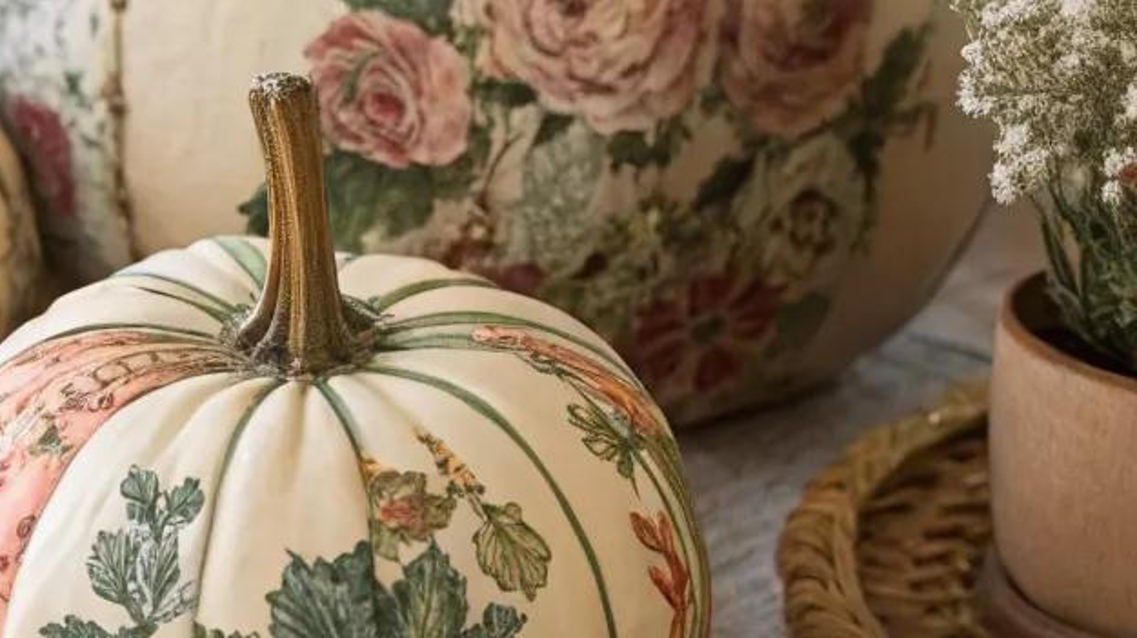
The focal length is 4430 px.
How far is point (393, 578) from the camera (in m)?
1.053
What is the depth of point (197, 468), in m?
1.067
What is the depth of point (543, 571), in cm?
106.8
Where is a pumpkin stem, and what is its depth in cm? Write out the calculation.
Position in the image: (301, 246)
Edge pixels: (282, 77), (311, 375)
Span in the image = √((311 − 282)² + (375 − 77)²) = 299 px
Physical span ≈ 7.4 cm
Distance = focal length × physical span ÷ span in the image = 4430 × 7.4 ÷ 299 = 109.6 cm
